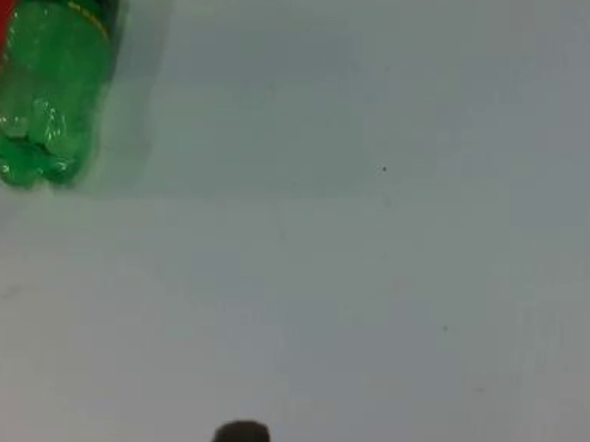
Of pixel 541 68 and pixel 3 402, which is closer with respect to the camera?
pixel 3 402

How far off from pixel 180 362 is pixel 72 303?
69 millimetres

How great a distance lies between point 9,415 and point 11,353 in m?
0.035

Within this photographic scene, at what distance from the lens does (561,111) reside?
559mm

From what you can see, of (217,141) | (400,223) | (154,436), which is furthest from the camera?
(217,141)

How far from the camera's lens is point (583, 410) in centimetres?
42.9

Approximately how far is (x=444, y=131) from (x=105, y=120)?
20.5 centimetres

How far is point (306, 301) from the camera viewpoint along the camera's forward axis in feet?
1.564

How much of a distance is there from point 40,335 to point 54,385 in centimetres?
3.2

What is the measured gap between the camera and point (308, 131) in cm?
55.9

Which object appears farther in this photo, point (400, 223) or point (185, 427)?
point (400, 223)

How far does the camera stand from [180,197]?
1.734 ft

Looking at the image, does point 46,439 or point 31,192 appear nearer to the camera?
point 46,439

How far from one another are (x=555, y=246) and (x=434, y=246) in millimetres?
63

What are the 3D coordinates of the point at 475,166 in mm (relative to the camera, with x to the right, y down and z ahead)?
(103, -31, 534)

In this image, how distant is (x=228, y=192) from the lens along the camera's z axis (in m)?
0.529

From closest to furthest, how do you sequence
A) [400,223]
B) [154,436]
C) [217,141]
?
[154,436], [400,223], [217,141]

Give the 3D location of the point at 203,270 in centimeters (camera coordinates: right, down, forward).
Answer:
(-4.8, 2.6, 49.3)

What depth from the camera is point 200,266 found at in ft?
1.624

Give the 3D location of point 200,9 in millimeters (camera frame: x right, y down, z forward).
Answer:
(-64, -144, 641)

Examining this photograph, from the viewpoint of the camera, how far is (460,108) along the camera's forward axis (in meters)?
0.565

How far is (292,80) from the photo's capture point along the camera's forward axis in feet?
1.932

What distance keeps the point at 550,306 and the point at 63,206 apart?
26.9 centimetres
